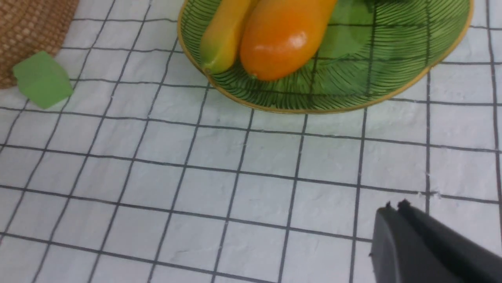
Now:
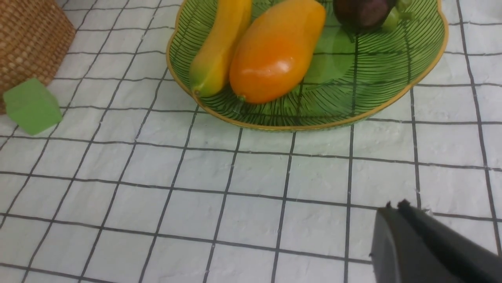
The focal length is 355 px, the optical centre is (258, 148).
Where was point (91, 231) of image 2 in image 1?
[108, 207]
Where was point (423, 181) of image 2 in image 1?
[434, 164]
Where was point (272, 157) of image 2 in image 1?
[284, 136]
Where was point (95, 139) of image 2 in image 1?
[108, 114]
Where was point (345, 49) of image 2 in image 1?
[362, 20]
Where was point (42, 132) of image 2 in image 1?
[53, 106]
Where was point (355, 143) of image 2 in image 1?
[368, 123]
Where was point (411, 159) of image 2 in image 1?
[423, 141]
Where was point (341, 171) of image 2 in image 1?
[352, 152]
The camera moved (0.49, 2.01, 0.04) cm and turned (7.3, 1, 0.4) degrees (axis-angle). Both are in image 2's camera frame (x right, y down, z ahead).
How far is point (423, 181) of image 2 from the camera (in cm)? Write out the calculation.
Match in image 1: (434, 164)
Lens distortion: small
Corrected for the turn = (434, 164) rotated by (-7.3, -1, -0.4) degrees = (429, 208)
Parallax in y = 208 - 181 = 27 px
Pixels from centre = 208 - 148 = 60 px
Depth = (focal length · move down - pixels from centre · move ahead) / parallax = (355 · 2.01 - 60 · 0.04) / 27 = (713.55 - 2.4) / 27 = 711.15 / 27 = 26.3 cm
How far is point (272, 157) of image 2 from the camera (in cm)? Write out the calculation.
Match in image 1: (284, 136)
Lens distortion: small
Corrected for the turn = (284, 136) rotated by (-7.3, -1, -0.4) degrees = (278, 181)
Parallax in y = 181 - 157 = 24 px
Pixels from centre = 181 - 148 = 33 px
Depth = (focal length · move down - pixels from centre · move ahead) / parallax = (355 · 2.01 - 33 · 0.04) / 24 = (713.55 - 1.32) / 24 = 712.23 / 24 = 29.7 cm
